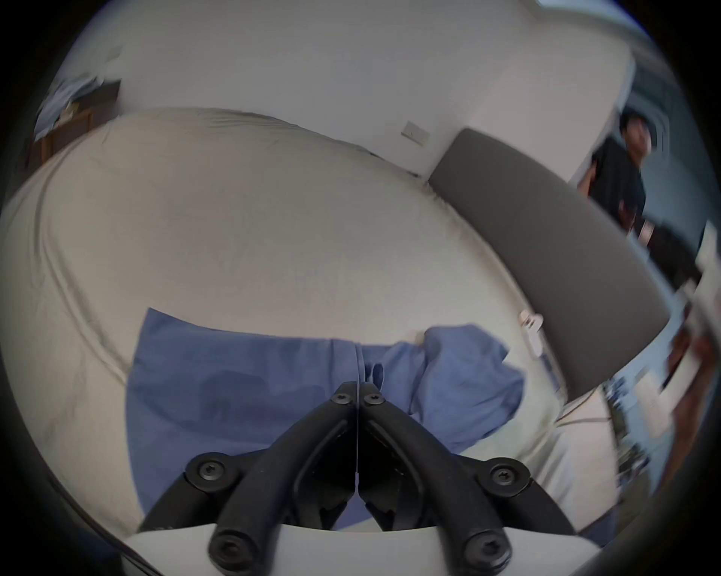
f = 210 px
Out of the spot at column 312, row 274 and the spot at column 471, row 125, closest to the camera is the spot at column 312, row 274.
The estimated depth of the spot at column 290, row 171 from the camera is 45.7 centimeters.
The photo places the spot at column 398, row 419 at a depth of 7.1 centimeters.
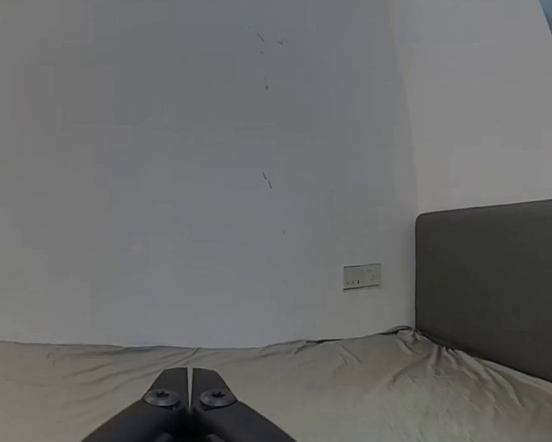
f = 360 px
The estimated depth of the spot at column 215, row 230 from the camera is 135.7 centimeters.
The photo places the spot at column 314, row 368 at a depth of 114.5 centimeters.
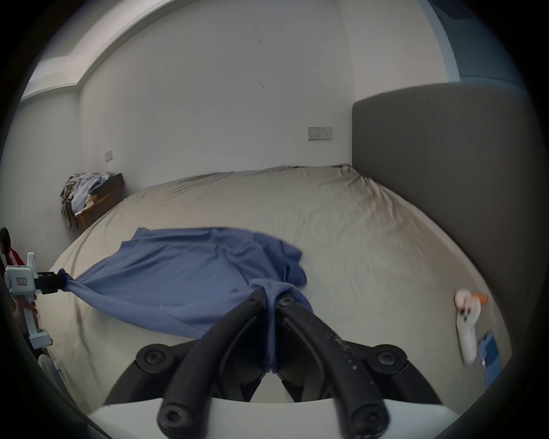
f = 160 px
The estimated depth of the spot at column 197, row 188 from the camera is 92.5 centimeters.
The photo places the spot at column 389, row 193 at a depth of 62.9 centimeters.
